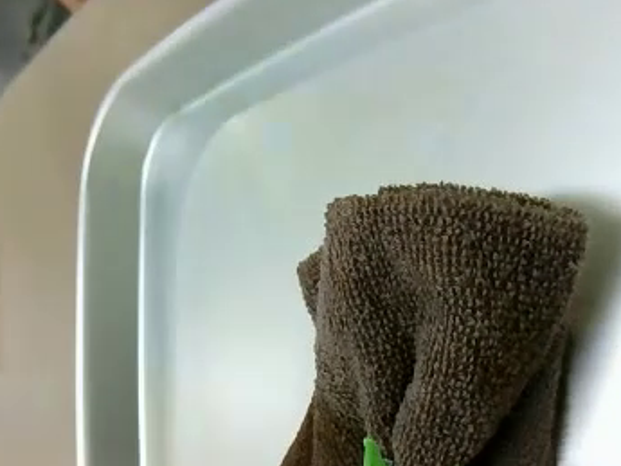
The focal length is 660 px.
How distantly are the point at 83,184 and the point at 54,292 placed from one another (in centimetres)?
11.4

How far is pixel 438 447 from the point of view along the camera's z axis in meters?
0.109

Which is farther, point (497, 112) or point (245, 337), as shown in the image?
point (245, 337)

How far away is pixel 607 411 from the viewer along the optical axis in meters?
0.132

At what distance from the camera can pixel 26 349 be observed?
1.355ft

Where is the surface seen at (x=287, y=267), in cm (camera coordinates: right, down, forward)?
(-0.8, 1.1, 21.9)

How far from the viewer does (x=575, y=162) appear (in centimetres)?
14.6

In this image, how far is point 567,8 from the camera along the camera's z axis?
14.9 cm

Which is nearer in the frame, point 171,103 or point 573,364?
point 573,364

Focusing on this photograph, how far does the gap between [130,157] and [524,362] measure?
0.229 metres

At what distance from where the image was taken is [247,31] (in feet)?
0.737

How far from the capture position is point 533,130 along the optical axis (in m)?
0.155

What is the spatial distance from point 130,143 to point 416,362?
0.708ft

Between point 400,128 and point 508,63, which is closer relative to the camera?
point 508,63

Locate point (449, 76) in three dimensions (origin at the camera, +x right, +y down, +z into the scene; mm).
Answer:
(38, -43, 176)

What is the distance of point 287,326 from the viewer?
0.707 ft

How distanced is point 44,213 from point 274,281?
0.247 meters
